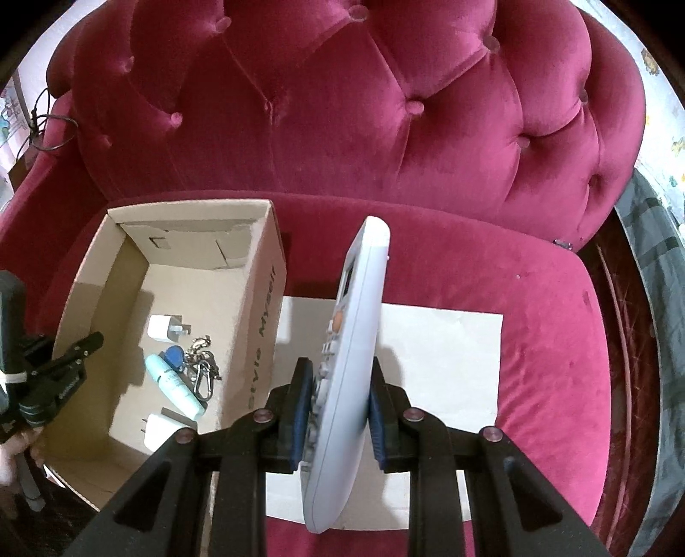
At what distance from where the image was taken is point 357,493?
0.210 meters

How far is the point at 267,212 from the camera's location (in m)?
0.202

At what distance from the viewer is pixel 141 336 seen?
264 mm

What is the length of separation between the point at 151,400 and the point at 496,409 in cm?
40.0

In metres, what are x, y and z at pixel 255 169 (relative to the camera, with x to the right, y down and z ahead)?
(-0.125, -0.195, 0.358)

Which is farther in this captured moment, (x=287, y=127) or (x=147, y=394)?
(x=287, y=127)

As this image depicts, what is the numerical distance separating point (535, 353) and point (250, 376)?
340mm

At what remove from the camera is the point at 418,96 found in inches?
10.09

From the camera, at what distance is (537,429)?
0.235 meters

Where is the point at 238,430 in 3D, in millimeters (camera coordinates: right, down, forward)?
(-29, 40, 68)

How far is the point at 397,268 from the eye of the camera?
1.042 ft

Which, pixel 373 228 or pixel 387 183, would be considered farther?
pixel 387 183

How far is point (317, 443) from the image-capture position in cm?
8.0

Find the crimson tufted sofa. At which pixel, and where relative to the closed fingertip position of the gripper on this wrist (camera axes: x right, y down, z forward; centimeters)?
(385,107), offset (6.1, -27.7, 14.0)

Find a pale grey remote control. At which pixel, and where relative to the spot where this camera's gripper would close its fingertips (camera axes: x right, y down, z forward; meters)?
[349, 364], offset (0.003, -0.012, -0.037)

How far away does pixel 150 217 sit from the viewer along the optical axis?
0.219 meters

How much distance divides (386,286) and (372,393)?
0.738 ft

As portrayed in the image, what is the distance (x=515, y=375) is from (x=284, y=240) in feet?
1.125

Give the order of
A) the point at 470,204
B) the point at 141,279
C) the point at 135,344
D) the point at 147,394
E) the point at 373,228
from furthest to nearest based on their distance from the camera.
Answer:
the point at 470,204
the point at 141,279
the point at 135,344
the point at 147,394
the point at 373,228
